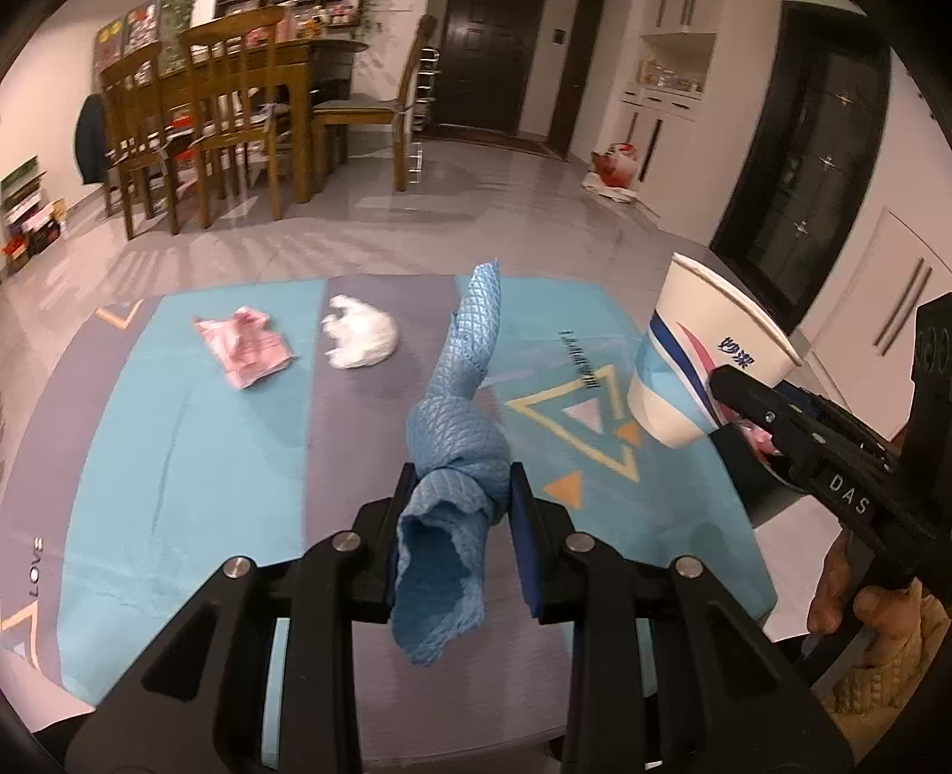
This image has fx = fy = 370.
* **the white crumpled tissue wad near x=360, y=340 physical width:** 7 cm.
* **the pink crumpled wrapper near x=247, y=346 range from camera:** 26 cm.
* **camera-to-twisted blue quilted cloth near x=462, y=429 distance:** 11 cm.
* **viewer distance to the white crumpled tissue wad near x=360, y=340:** 32 cm.
